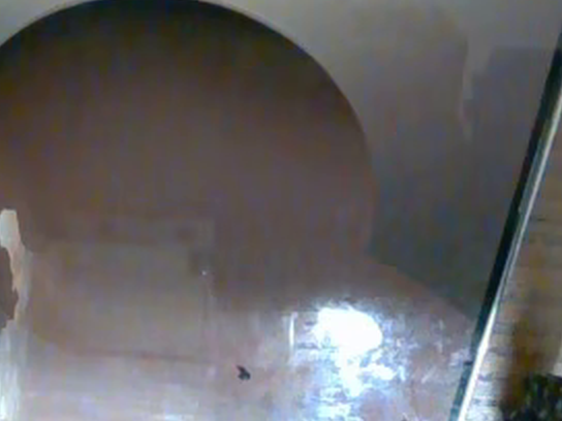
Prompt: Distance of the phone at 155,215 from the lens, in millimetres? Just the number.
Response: 77

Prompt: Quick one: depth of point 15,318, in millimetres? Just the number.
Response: 82

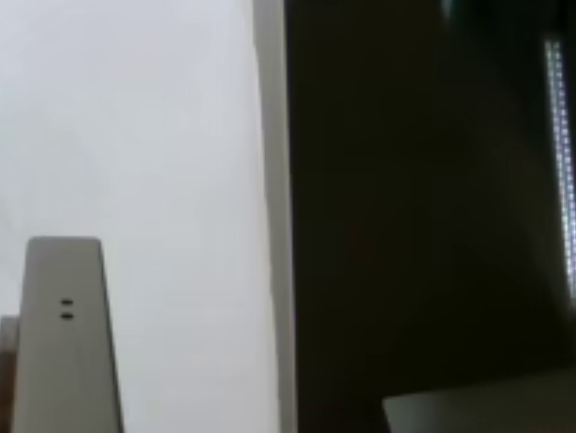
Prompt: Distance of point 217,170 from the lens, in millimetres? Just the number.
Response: 693

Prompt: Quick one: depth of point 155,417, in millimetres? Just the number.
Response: 1024

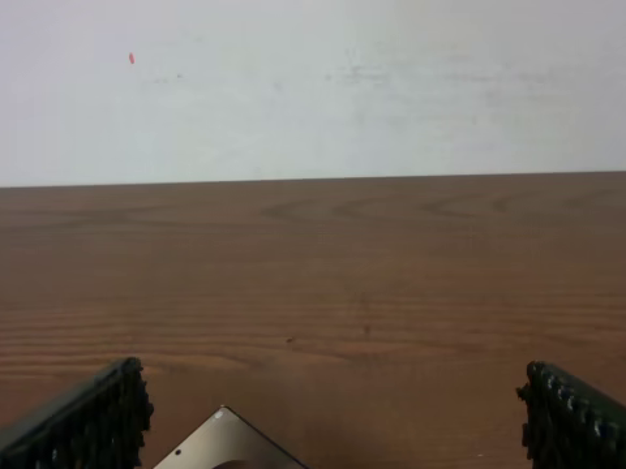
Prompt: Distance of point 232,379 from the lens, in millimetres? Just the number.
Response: 309

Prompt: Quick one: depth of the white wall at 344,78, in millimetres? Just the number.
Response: 557

